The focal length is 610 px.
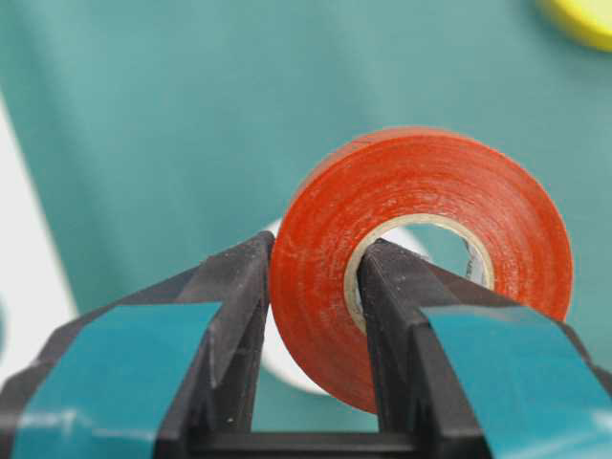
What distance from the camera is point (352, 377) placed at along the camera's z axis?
138 mm

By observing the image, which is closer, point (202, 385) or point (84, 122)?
point (202, 385)

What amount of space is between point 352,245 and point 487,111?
15.5cm

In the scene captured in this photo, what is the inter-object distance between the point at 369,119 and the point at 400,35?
0.04m

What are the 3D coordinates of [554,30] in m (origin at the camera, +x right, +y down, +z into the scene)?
(0.109, -0.083, 0.257)

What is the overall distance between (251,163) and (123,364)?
19.7cm

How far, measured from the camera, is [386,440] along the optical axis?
73mm

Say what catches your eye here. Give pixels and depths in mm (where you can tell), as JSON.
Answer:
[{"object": "white roll", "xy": [288, 355]}, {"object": "orange tape roll", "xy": [421, 177], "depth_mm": 125}]

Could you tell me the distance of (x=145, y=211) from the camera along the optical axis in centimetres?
27.3

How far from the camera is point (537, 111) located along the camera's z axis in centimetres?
25.7

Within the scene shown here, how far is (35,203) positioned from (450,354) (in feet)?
0.80

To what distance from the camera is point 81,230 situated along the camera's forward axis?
27.5cm

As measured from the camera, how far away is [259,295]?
140 mm

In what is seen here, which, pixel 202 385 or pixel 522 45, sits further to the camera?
pixel 522 45

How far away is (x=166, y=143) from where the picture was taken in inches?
10.73

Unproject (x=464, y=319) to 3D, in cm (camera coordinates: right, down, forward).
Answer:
(2.4, 1.3, 8.6)

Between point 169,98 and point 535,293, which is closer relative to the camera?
point 535,293

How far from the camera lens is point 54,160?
0.907ft
